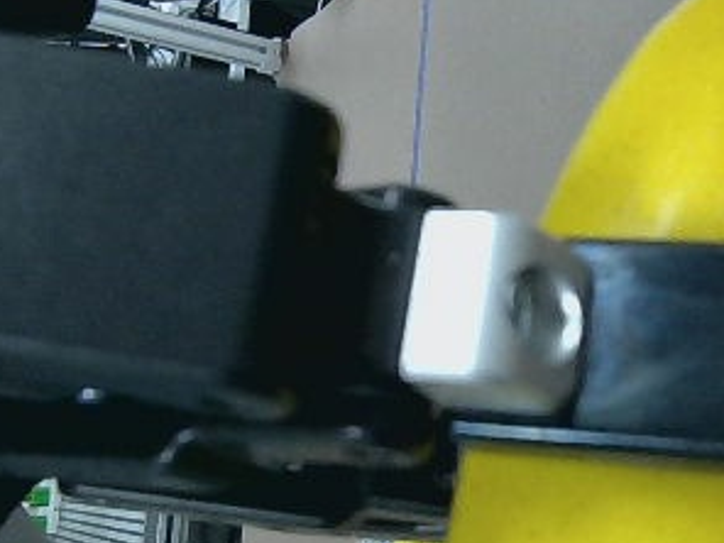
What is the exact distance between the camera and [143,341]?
0.327 ft

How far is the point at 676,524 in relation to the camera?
0.11m

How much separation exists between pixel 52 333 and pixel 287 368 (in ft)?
0.07

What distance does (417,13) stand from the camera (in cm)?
103.5

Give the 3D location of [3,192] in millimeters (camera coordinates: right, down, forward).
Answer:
(-32, -7, 105)

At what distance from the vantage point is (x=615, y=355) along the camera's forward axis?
10.7cm

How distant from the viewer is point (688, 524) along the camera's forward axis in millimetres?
107

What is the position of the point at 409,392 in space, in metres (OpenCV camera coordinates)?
(0.005, 0.012, 0.110)

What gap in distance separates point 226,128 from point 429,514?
0.09 meters

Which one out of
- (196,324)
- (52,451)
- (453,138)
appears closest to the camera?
(196,324)

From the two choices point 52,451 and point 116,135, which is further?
point 52,451

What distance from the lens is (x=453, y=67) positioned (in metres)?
0.95

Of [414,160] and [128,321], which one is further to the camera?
[414,160]

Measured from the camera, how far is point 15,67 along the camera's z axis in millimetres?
106

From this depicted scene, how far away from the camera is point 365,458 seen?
0.382 feet

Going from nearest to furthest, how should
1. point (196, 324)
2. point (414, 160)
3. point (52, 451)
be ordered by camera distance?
point (196, 324) → point (52, 451) → point (414, 160)

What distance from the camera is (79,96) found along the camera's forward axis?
10.5 centimetres

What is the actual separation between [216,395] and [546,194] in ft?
2.31

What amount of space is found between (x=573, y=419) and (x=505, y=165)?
2.456 ft

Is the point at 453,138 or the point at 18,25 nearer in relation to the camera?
the point at 18,25

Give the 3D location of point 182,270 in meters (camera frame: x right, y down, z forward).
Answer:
(-0.016, 0.000, 0.100)

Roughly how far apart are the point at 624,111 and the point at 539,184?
679mm
